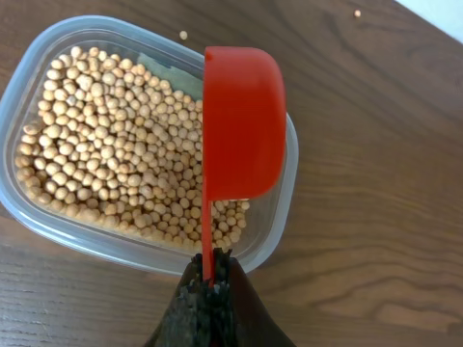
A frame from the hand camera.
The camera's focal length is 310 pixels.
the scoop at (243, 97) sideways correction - right: 1.3 centimetres
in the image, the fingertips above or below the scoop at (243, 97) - below
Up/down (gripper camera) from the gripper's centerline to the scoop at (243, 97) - up
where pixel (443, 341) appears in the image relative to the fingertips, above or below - below
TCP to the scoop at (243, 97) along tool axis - 3.0 centimetres
